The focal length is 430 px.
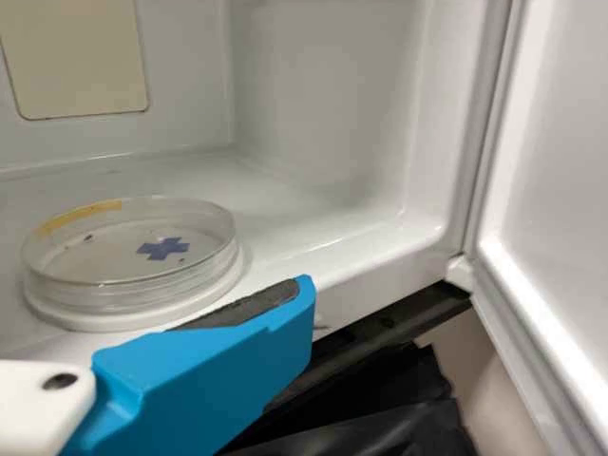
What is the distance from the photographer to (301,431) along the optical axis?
0.23 meters

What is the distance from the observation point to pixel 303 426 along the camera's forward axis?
23.4 centimetres

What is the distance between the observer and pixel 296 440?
0.23m
